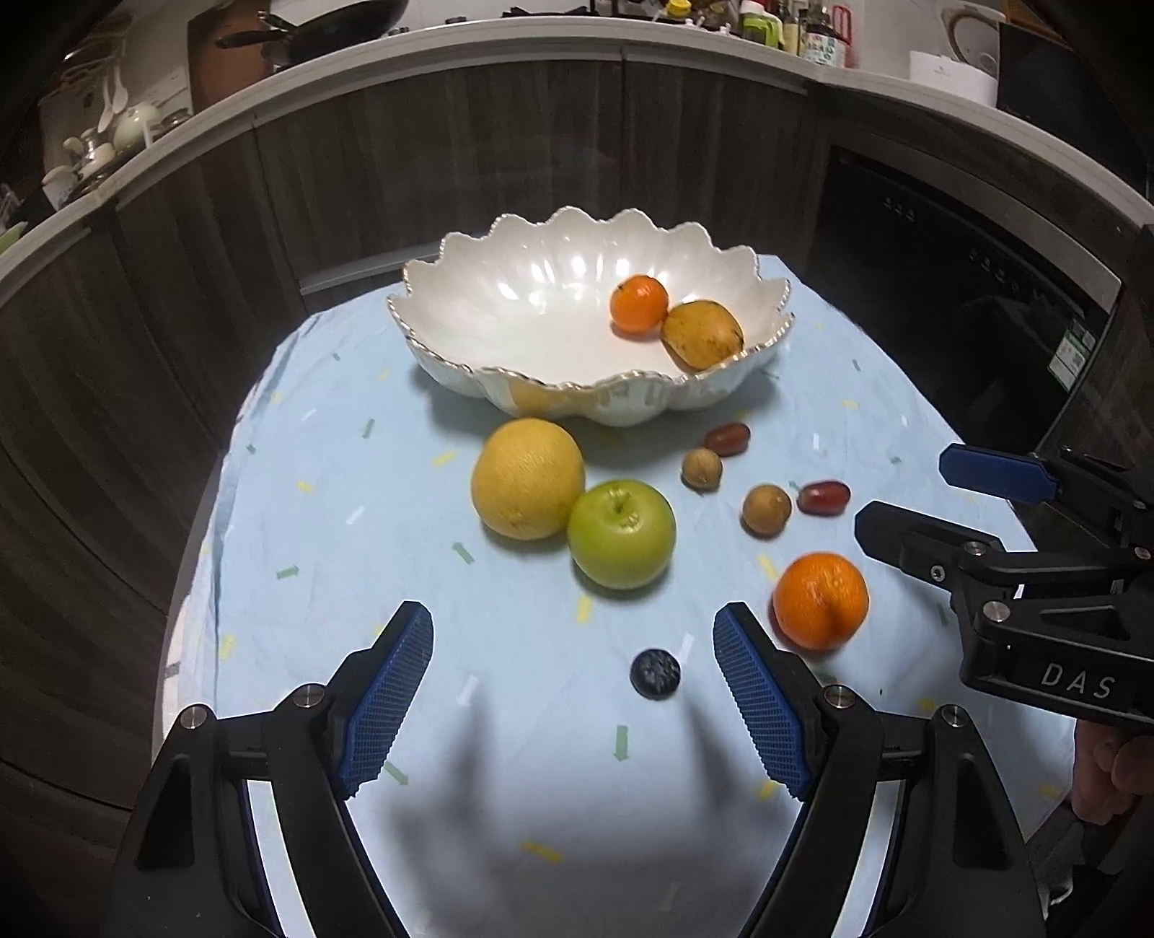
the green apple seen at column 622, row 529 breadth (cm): 5
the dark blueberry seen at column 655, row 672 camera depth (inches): 6
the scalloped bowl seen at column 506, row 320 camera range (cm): 35
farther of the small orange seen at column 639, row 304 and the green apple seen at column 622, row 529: small orange
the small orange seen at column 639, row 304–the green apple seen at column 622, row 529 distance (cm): 20
